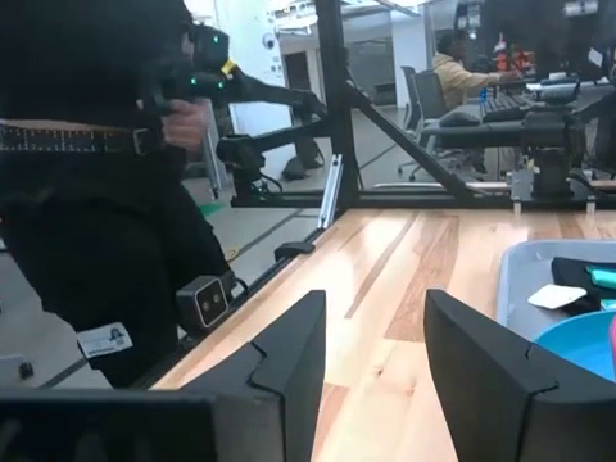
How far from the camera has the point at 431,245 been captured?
609 millimetres

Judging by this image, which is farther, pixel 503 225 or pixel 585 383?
pixel 503 225

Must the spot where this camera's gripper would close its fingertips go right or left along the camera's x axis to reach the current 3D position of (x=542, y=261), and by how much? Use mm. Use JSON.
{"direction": "right", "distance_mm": 274}

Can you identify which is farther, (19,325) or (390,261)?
(19,325)

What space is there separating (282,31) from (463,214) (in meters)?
4.54

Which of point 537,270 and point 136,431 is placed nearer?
point 136,431

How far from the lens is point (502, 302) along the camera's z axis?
0.40m

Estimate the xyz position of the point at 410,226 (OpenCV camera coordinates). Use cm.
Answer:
(17.4, -0.8, 69.9)

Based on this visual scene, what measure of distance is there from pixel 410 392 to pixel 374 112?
544mm

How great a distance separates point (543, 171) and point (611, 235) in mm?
158

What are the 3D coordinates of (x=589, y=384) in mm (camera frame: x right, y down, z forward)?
(41, 22, 57)

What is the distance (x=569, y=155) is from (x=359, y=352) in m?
0.50

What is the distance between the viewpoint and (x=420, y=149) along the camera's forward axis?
2.451 ft

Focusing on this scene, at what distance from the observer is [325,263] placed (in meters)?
0.61

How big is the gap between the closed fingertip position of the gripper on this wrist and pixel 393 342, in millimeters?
316

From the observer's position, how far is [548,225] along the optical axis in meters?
0.61

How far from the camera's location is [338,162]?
794mm

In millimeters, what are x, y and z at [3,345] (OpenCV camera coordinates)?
(-1625, 615, 2308)

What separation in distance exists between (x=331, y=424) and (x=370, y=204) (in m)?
0.54

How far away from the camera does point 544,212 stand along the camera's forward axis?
665 mm

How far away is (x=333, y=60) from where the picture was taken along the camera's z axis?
0.73 metres

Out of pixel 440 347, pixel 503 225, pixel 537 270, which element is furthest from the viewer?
pixel 503 225

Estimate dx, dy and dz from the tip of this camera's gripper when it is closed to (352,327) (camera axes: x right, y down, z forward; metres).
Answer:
(0.030, 0.083, 0.329)

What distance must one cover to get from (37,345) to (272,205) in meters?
2.00

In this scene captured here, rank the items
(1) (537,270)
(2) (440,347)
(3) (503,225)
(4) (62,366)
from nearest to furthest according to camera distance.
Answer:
(2) (440,347)
(1) (537,270)
(3) (503,225)
(4) (62,366)

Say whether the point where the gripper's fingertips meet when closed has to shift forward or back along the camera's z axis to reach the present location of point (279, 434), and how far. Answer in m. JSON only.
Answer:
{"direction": "back", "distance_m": 0.052}

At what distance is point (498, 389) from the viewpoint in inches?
2.57
